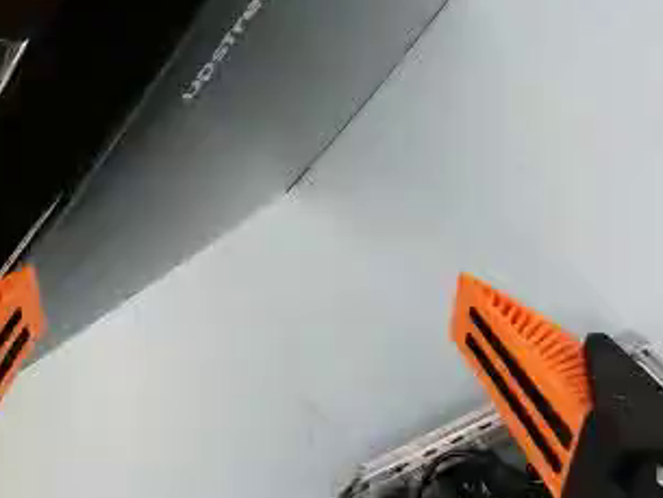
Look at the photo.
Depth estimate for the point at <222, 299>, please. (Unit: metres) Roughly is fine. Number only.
1.01
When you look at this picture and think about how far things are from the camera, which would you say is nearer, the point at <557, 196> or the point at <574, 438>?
point at <574, 438>
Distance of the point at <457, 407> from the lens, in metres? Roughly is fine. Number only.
0.99
